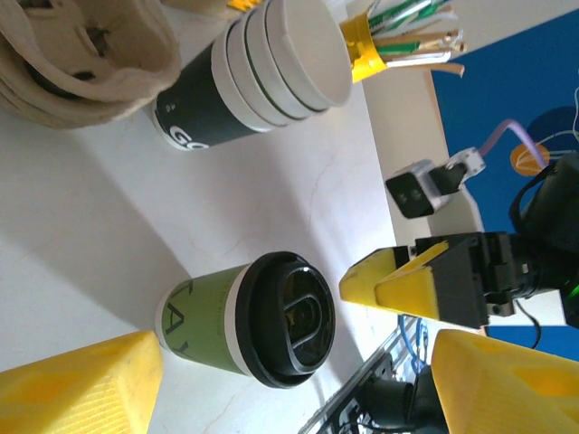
### Measure how far the spot at 354,281 and the lidded green cup at 249,321 are from each other. Tell me briefly.
The distance is about 4.4 inches.

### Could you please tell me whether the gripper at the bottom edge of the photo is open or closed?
It is open.

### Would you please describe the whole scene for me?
A green paper cup with a black lid stands on a white surface, near a stack of paper cups and some brown molded pulp holders. Yellow gripper fingers reach in from the bottom corners, and another black gripper with yellow fingertips is on the right. A bundle of thin sticks or straws and a blue area can be seen toward the upper right.

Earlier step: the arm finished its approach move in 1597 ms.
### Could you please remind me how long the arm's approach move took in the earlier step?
1597 ms

### What distance separates the spot at 121,29 from the spot at 464,202? Tell me briefly.
The distance is about 10.9 inches.

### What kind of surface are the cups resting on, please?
The cups are resting on a smooth, white tabletop.

